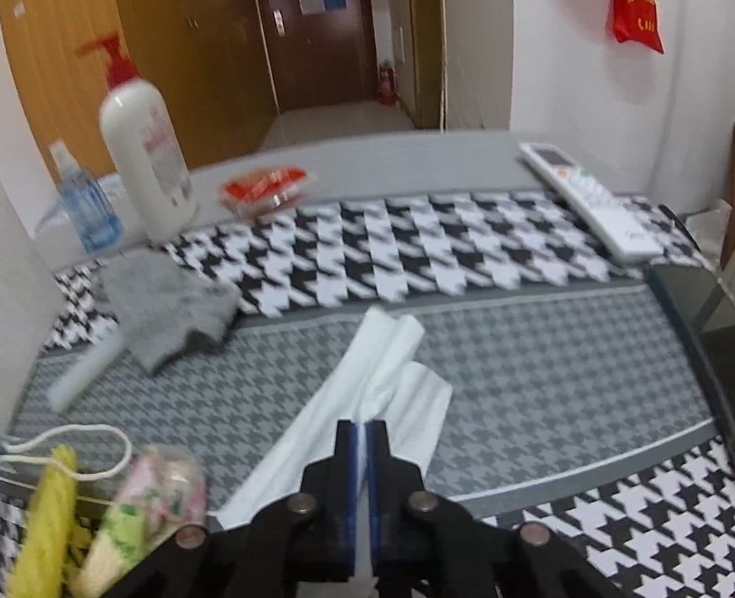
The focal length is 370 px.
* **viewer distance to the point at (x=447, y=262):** 23.0 centimeters
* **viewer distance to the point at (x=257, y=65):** 261.2 centimeters
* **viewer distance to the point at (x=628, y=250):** 20.6 centimeters
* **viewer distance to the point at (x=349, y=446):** 9.9 centimeters
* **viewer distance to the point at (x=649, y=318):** 18.2 centimeters
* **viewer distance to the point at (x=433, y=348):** 18.2 centimeters
